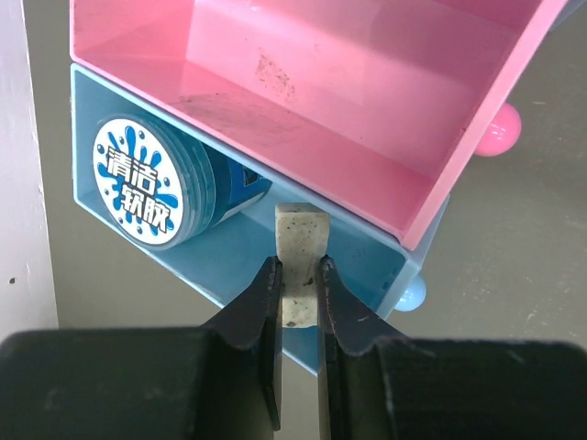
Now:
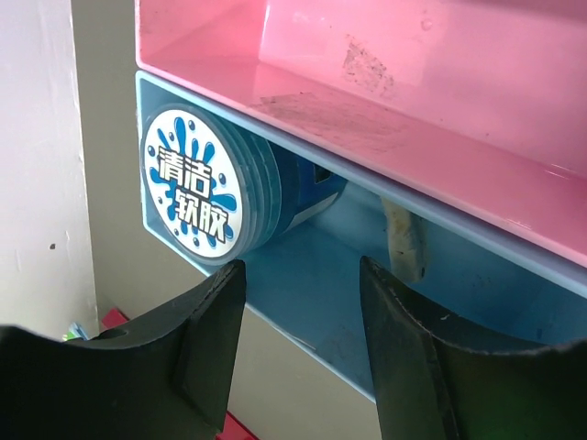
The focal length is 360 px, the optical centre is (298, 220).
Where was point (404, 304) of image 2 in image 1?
on the gripper
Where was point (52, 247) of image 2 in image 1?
[12, 281]
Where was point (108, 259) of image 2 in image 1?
[72, 289]
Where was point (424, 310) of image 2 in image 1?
on the gripper
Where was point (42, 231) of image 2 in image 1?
[3, 264]
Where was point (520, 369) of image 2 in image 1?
on the gripper
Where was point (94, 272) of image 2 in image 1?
[57, 303]
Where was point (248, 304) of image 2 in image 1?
moved
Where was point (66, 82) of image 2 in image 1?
[22, 117]
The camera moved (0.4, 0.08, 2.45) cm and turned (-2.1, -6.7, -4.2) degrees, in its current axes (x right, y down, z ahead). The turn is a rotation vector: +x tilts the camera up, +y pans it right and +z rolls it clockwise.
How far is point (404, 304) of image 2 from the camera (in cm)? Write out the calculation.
Same point in image 1: it moves with the camera, so can't triangulate
Depth by eye: about 9.3 cm
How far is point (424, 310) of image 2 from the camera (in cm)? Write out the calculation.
Same point in image 1: it moves with the camera, so can't triangulate
Depth by eye: about 8.9 cm
